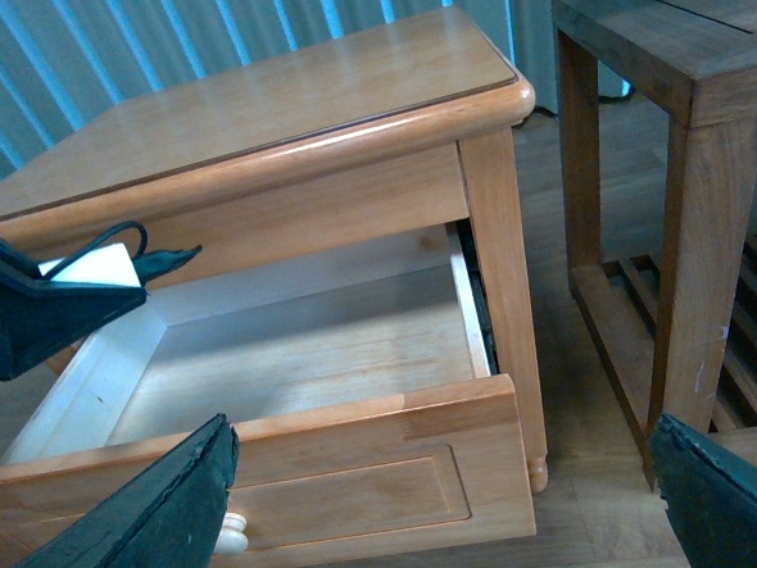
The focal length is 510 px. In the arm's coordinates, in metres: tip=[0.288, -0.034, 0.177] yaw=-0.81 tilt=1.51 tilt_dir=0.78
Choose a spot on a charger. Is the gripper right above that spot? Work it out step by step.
Charger: pixel (102, 266)
Spot straight below the gripper: below the picture
Error right in the picture ≈ -0.176 m
Error up in the picture ≈ 0.175 m
Picture right, in the arm's axes = (cos(yaw), sin(yaw)) = (cos(-0.81), sin(-0.81)) = (0.689, -0.724)
Picture up, in the arm's axes = (-sin(yaw), cos(yaw)) = (0.724, 0.689)
Move = error right × picture right + error up × picture up = -0.176 × (0.689, -0.724) + 0.175 × (0.724, 0.689) = (0.005, 0.248) m
Target = tip + move = (0.288, -0.034) + (0.005, 0.248) = (0.293, 0.214) m
Distance to move = √(0.005² + 0.248²) = 0.248 m
Lined up (within 0.02 m)? 0.248 ≥ 0.02, so no
